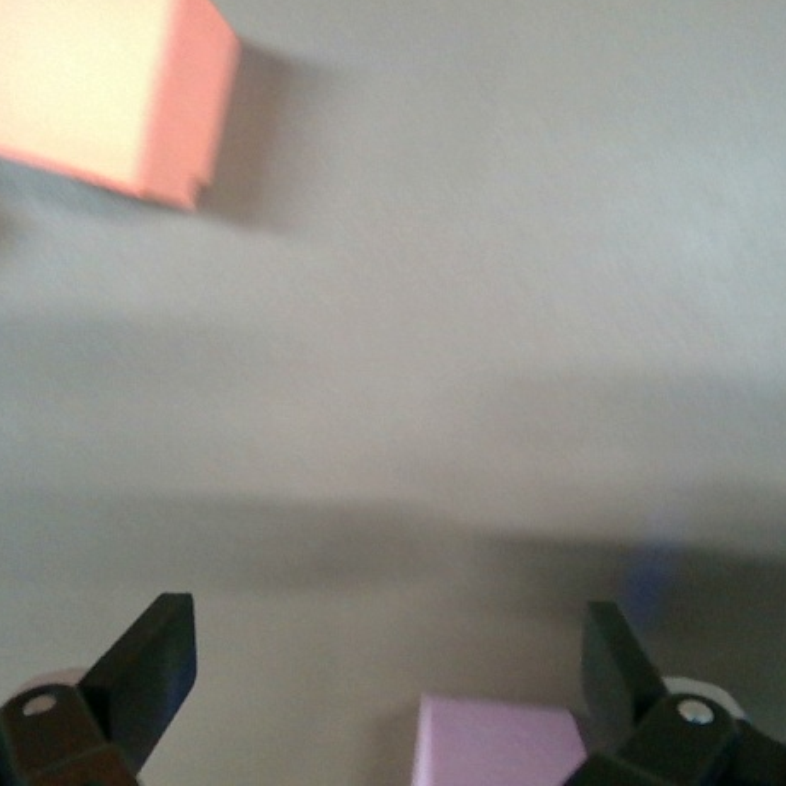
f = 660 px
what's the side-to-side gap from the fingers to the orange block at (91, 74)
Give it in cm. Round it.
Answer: 8 cm left
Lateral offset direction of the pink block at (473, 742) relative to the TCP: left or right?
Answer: right
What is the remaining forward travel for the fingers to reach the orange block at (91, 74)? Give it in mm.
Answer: 26 mm
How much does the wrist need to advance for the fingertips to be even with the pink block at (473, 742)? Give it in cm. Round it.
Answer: 8 cm
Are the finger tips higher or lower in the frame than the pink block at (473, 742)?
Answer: higher
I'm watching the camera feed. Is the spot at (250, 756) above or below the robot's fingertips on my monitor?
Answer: below
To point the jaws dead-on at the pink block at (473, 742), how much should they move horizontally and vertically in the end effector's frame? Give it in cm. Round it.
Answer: 3 cm right, 8 cm down
